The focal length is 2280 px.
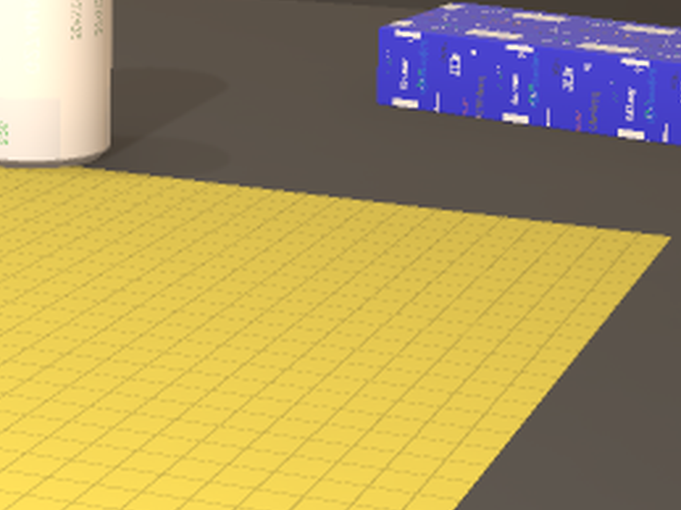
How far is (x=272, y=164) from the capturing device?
108.6cm

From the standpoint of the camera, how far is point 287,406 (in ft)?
2.501

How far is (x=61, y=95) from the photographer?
41.46 inches

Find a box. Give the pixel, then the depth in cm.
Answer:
[611,77], 115.8 cm

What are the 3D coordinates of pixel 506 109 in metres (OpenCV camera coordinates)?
(0.087, -0.076, 1.189)

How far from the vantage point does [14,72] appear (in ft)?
3.430

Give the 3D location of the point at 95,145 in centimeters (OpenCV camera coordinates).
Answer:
(-11.5, -5.1, 107.4)

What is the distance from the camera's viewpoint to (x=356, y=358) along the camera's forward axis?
2.662 feet

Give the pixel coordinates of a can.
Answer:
[30, 38]

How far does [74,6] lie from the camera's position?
104.5 centimetres

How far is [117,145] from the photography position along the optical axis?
1113mm

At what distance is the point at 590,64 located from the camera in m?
1.161

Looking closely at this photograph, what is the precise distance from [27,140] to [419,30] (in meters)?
0.249
